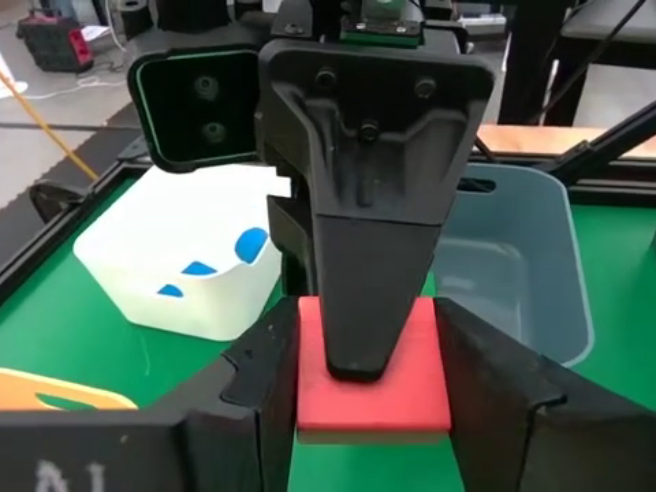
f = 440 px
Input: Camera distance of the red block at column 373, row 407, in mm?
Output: 86 mm
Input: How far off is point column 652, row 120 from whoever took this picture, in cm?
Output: 38.4 cm
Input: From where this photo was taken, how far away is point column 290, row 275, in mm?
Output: 197 mm
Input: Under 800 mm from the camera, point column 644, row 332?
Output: Yes
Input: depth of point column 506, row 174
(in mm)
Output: 368 mm
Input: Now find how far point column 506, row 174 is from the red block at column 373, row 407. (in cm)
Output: 32.7 cm
